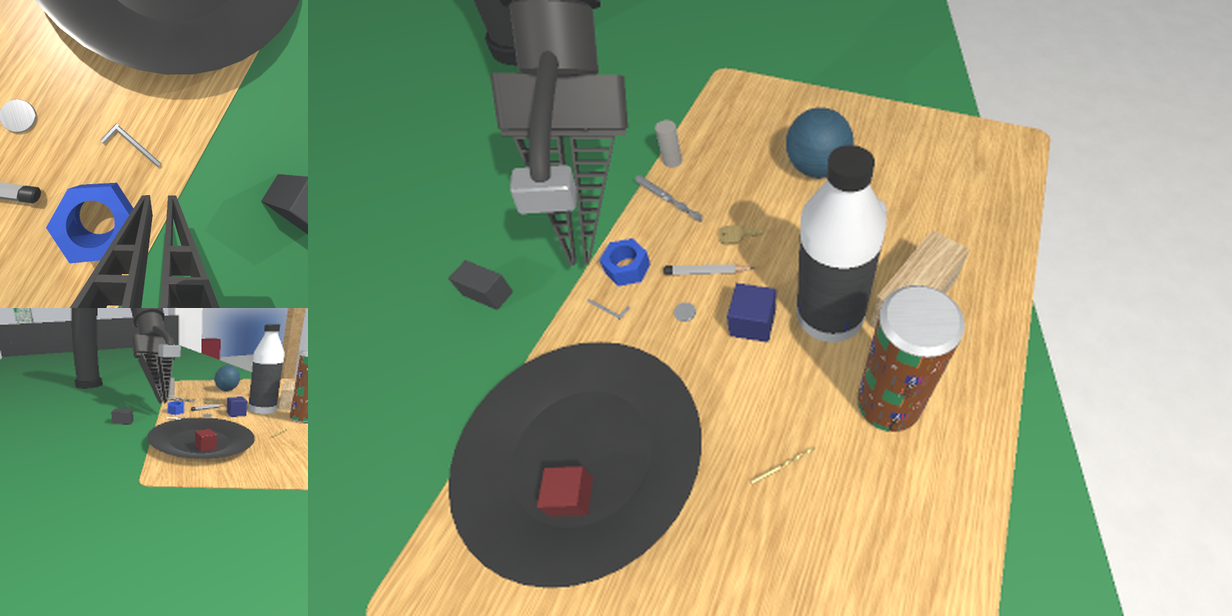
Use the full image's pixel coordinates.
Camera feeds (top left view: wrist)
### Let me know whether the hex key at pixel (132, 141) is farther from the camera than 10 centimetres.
yes

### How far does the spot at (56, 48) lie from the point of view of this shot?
The depth is 13.0 centimetres.

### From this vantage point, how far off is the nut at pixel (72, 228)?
Approximately 11.3 centimetres.

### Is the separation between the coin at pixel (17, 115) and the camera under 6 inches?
yes

